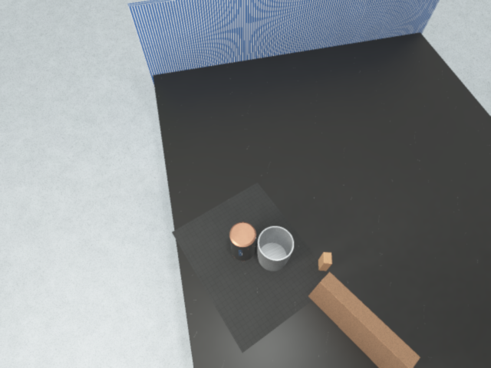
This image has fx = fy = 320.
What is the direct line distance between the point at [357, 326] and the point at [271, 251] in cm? 28
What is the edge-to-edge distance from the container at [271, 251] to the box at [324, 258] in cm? 8
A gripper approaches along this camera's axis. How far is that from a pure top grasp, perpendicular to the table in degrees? 30
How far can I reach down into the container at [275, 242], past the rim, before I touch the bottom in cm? 10
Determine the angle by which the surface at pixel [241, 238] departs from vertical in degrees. 90
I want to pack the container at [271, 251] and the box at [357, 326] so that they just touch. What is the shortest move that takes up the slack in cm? 9
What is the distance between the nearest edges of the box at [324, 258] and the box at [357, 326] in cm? 5
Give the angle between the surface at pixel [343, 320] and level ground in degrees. 90
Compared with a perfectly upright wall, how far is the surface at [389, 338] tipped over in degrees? 90
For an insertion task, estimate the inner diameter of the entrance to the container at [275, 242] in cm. 8
